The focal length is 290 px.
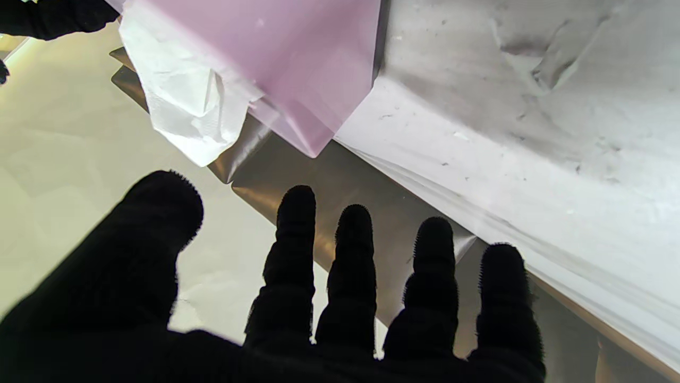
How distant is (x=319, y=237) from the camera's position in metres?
0.481

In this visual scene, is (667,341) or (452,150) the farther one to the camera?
(667,341)

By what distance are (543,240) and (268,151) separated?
430mm

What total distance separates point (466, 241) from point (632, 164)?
1.118ft

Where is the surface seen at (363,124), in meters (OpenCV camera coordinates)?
(0.030, -0.081, 0.327)

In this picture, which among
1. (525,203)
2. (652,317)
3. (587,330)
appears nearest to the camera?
(525,203)

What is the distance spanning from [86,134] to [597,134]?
799 millimetres

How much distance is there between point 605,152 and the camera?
12.9 centimetres

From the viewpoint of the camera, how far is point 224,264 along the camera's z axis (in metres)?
0.494

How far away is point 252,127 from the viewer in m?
0.548

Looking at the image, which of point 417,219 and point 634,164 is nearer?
point 634,164

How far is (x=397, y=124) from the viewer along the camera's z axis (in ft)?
0.856

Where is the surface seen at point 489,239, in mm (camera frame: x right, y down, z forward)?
(215, 60, 407)

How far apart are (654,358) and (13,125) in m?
1.225

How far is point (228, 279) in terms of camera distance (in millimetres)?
487

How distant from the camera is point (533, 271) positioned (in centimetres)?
40.1

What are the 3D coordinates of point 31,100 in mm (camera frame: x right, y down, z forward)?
(-691, -216, 641)

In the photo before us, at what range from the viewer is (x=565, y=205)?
19.3 cm

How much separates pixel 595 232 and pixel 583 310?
0.296m

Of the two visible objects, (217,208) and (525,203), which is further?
(217,208)

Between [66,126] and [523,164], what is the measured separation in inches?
32.53

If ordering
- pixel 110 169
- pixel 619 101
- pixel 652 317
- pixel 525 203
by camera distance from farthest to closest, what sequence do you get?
pixel 110 169 > pixel 652 317 > pixel 525 203 > pixel 619 101

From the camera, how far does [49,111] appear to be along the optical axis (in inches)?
24.69
